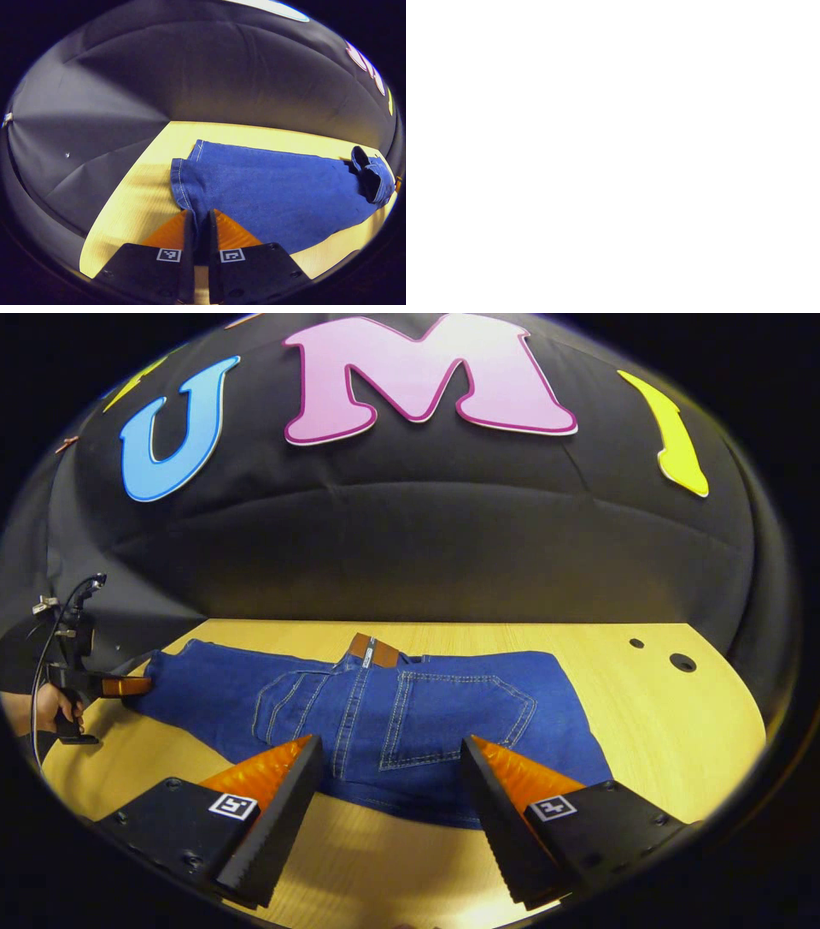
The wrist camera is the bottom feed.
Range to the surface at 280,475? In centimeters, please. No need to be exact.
31 cm
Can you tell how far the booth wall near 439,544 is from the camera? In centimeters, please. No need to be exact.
36 cm
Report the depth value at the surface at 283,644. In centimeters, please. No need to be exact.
43 cm
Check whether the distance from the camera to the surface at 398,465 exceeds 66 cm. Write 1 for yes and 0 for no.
0
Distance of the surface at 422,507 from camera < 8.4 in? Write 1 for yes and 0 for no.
0
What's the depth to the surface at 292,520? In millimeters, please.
358 mm
